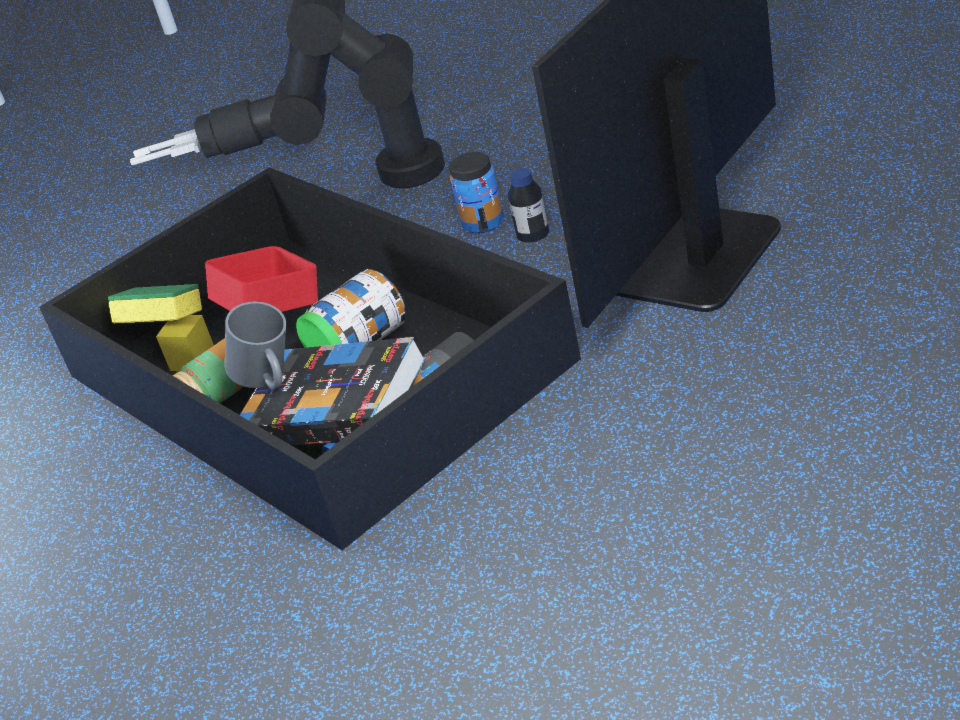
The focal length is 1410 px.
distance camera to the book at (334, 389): 5.5 ft.
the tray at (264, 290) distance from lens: 5.8 ft.
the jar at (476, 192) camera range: 6.6 ft.
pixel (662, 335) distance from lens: 5.8 ft.
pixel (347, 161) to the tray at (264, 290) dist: 1.9 ft.
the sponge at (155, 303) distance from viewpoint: 6.1 ft.
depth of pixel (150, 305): 6.2 ft.
